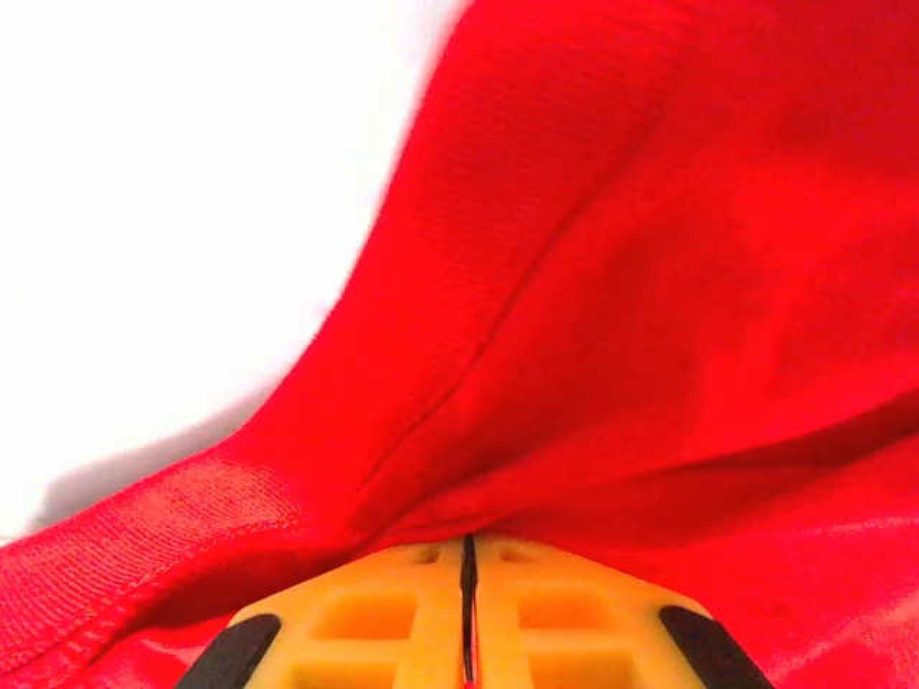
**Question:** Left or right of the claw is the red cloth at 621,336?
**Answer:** Hmm, right.

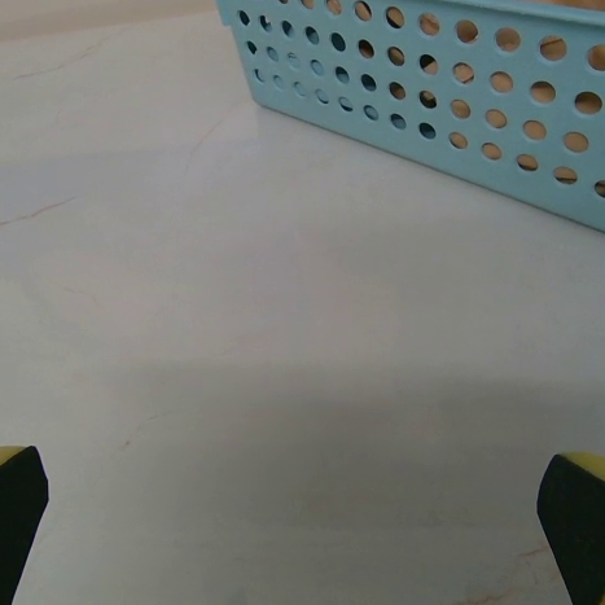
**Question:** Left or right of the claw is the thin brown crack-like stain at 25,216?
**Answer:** Hmm, left.

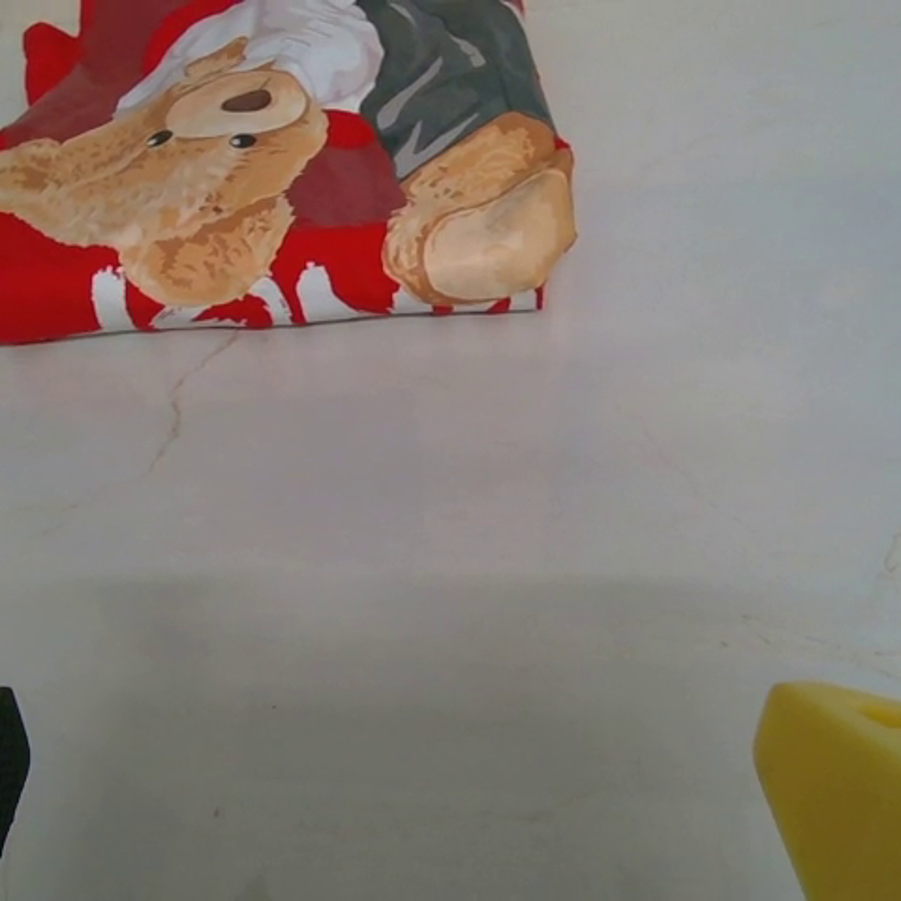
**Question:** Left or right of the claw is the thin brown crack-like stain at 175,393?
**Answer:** Hmm, left.

